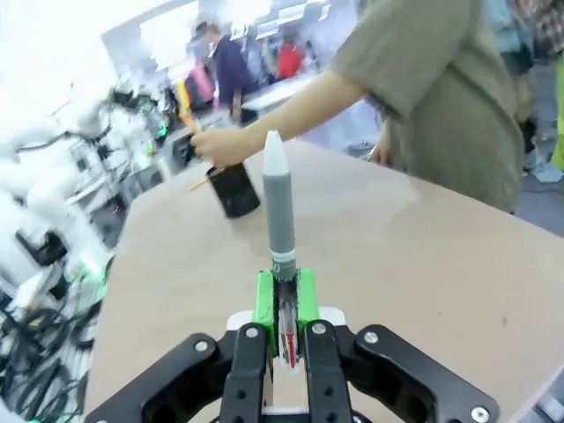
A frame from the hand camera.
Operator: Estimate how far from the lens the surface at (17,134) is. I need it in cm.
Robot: 86.8 cm
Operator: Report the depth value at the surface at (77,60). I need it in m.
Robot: 3.230 m
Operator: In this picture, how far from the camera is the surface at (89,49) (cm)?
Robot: 333.2 cm
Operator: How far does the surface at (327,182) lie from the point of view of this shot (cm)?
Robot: 60.3 cm
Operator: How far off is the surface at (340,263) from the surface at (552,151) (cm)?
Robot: 228.9 cm
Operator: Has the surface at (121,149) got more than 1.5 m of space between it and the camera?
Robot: yes
